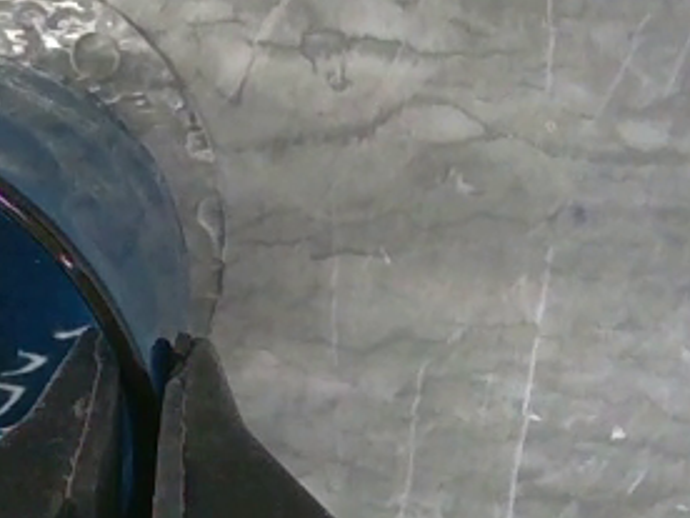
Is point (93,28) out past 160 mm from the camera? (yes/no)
yes
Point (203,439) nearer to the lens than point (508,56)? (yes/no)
yes
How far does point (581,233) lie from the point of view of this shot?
approx. 229 mm
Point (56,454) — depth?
approx. 97 mm
